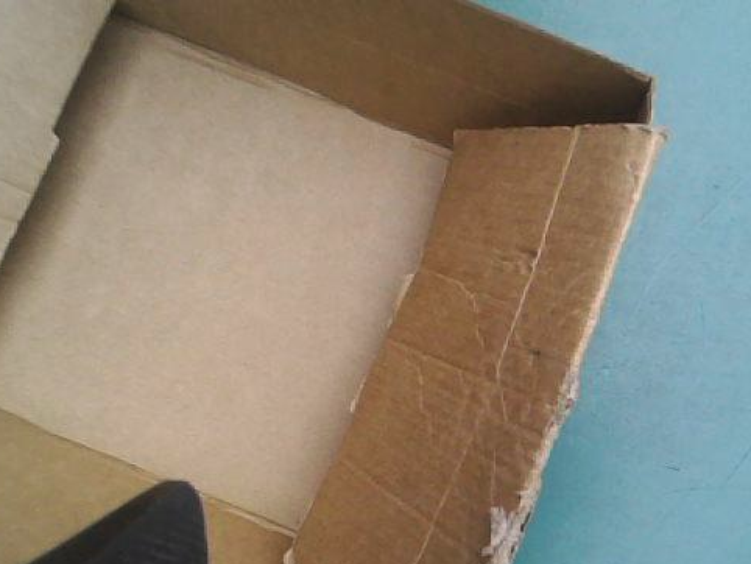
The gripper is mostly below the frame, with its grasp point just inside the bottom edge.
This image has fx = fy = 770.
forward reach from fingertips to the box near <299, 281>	21.4cm.
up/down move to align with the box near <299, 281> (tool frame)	Down 2.1cm.
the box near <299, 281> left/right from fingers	Left 7.8cm.
